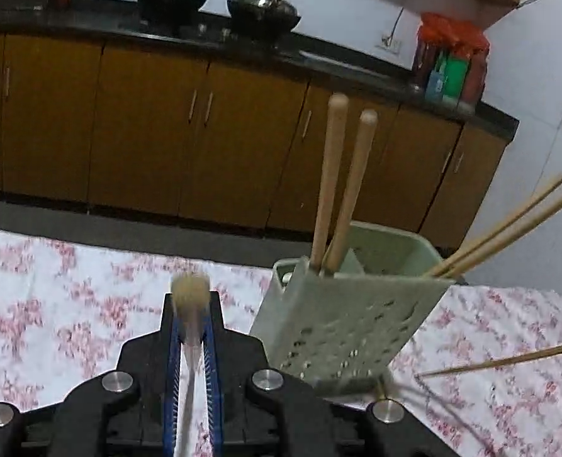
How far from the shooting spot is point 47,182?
4.412 feet

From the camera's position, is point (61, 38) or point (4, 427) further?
point (61, 38)

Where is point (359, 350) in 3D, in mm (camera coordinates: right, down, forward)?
(67, 99, 304)

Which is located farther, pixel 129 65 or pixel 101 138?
pixel 101 138

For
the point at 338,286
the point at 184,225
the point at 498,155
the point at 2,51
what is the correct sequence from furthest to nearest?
the point at 498,155 → the point at 184,225 → the point at 2,51 → the point at 338,286

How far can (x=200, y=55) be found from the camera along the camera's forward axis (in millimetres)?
1243

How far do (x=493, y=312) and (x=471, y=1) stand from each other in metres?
2.196

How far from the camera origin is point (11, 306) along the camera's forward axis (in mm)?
284

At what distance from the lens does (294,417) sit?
0.067 metres

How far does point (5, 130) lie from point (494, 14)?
2606 mm

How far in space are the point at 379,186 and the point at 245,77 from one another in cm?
78.1

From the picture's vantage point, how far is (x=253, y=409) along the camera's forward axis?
0.072 m

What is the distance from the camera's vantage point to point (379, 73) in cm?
201.2

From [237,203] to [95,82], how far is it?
29.62 inches

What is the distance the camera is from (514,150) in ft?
5.755

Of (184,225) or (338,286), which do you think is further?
(184,225)

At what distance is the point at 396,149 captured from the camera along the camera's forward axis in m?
1.645

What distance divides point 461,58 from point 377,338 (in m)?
2.040

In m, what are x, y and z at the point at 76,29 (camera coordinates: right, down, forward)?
(-0.672, -0.691, 1.069)

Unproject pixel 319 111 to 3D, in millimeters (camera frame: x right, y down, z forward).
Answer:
(161, -451, 1470)

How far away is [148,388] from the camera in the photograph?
0.072 m

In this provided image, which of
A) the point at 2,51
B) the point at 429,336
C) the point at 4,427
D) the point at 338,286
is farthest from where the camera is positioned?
the point at 2,51

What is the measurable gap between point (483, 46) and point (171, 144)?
1823 mm
